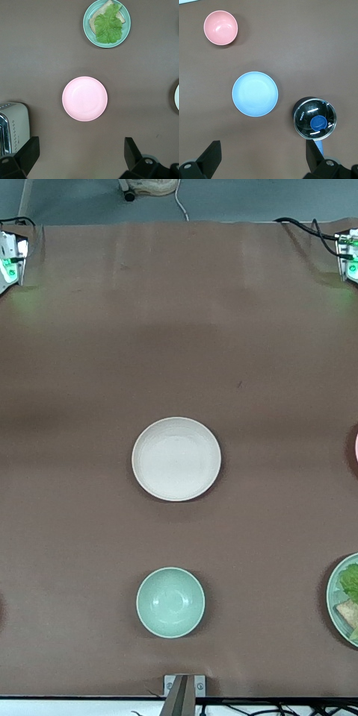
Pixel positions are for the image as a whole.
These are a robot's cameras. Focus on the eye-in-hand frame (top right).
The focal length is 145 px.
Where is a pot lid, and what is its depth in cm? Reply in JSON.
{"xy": [316, 118], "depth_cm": 53.5}
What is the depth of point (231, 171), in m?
0.68
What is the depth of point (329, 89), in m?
0.65
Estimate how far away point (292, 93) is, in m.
0.65
